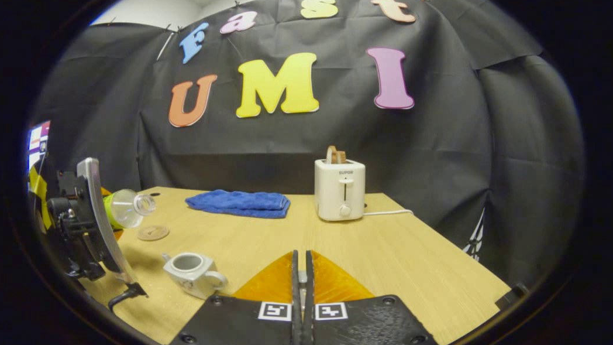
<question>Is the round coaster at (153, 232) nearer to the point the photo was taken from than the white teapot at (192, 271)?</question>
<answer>no</answer>
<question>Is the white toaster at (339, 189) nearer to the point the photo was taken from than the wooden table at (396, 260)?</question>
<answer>no</answer>
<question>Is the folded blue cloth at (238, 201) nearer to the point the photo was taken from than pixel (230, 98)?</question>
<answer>yes</answer>
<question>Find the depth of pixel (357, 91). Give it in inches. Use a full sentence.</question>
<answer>The z-distance from the camera to pixel (357, 91) is 24.5 inches.</answer>
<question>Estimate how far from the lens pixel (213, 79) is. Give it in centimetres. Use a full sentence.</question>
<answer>Pixel (213, 79) appears at a camera distance of 73.4 centimetres.</answer>
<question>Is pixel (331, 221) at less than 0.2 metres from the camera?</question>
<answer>no</answer>
